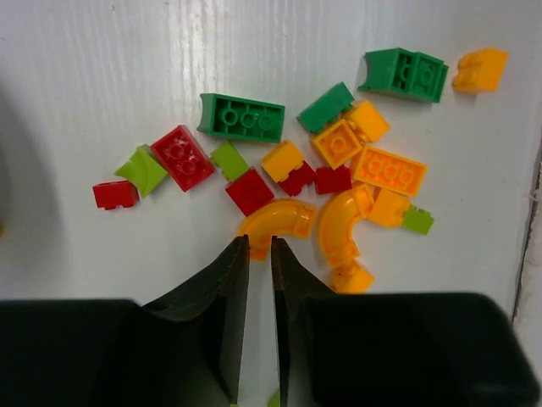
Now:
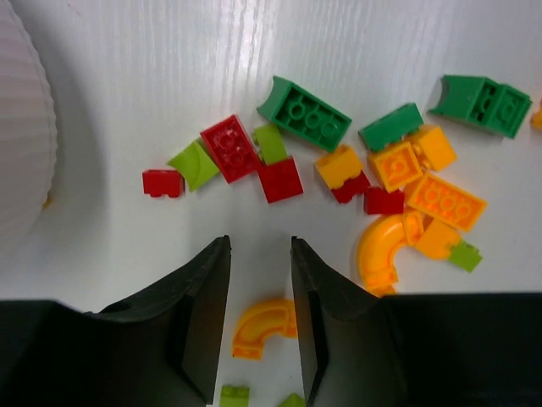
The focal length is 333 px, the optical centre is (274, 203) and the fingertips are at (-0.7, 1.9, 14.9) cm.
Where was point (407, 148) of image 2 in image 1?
[343, 125]
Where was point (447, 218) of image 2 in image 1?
[394, 186]
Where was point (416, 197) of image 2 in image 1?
[361, 171]
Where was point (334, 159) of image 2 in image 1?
[275, 154]
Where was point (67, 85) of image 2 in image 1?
[2, 112]
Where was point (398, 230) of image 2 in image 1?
[351, 205]
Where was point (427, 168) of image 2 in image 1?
[364, 141]
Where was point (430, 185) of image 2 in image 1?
[372, 156]
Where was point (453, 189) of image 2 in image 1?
[393, 157]
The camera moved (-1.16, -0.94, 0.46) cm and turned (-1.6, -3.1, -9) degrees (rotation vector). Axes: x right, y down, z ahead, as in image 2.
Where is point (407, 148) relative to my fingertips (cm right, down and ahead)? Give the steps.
Match in image 1: (343, 125)
Lens distortion: small
Corrected for the turn = (343, 125) rotated by (1.6, 3.1, 9) degrees = (375, 127)
Disparity in x = 375 - 407 = -32 px
Pixels from centre = 375 - 274 = 101 px
Depth = (focal length * move right - pixels from centre * move ahead) / disparity = (333 * (-1.16) - 101 * 0.46) / (-32) = (-386.28 - 46.46) / (-32) = -432.74 / (-32) = 13.5 cm
Right of the camera = (x - centre x) * depth / focal length = (407 - 274) * 13.5 / 333 = 5.4 cm
Down from the camera = (y - centre y) * depth / focal length = (148 - 203) * 13.5 / 333 = -2.2 cm
Offset = (right, down, depth) - fingertips = (5.4, -2.2, 13.5) - (-0.7, 1.9, 14.9) = (6.1, -4.1, -1.4) cm
Between the fingers? no
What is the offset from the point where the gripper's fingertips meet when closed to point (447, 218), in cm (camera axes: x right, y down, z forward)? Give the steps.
Match in image 1: (394, 186)
Lens distortion: small
Corrected for the turn = (394, 186) rotated by (1.6, 3.1, 9) degrees = (417, 197)
Disparity in x = 417 - 447 = -30 px
Pixels from centre = 417 - 274 = 143 px
Depth = (focal length * move right - pixels from centre * move ahead) / disparity = (333 * (-1.16) - 143 * 0.46) / (-30) = (-386.28 - 65.78) / (-30) = -452.06 / (-30) = 15.1 cm
Right of the camera = (x - centre x) * depth / focal length = (447 - 274) * 15.1 / 333 = 7.8 cm
Down from the camera = (y - centre y) * depth / focal length = (218 - 203) * 15.1 / 333 = 0.7 cm
Offset = (right, down, depth) - fingertips = (7.8, 0.7, 15.1) - (-0.7, 1.9, 14.9) = (8.5, -1.2, 0.2) cm
Between the fingers? no
